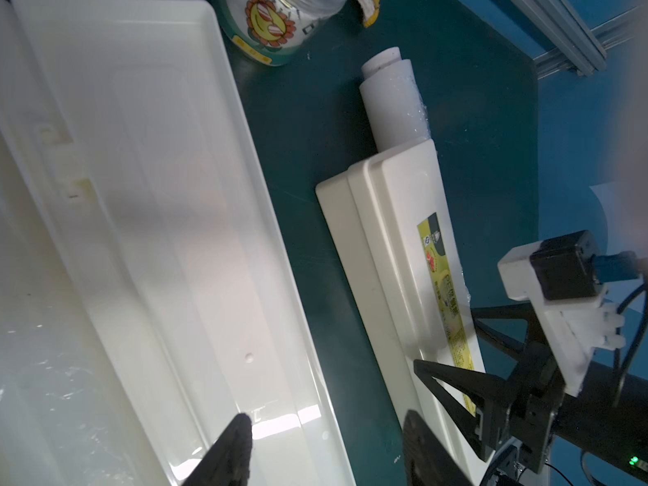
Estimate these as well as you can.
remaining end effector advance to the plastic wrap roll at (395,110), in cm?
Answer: about 22.7 centimetres
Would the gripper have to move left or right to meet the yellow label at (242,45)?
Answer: left
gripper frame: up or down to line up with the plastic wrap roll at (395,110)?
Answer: up
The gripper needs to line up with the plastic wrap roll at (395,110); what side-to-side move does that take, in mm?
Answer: right 65 millimetres
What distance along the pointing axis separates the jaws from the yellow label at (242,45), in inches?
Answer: about 7.9 inches
